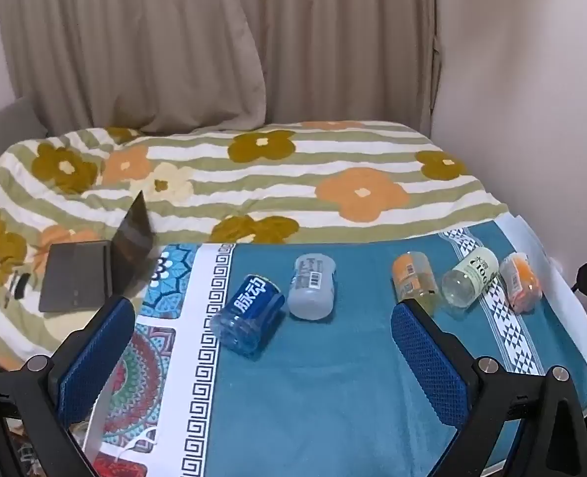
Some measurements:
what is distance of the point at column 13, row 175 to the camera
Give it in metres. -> Maybe 0.732 metres.
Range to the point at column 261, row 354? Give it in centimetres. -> Somewhere near 36.8 centimetres.
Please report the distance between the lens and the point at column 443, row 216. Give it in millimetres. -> Close to 825 millimetres.
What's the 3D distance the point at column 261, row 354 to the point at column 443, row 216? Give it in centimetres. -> That's roughly 69.6 centimetres.
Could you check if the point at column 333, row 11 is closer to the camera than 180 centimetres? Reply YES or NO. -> YES.
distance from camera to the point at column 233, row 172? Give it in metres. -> Somewhere near 1.035 metres.
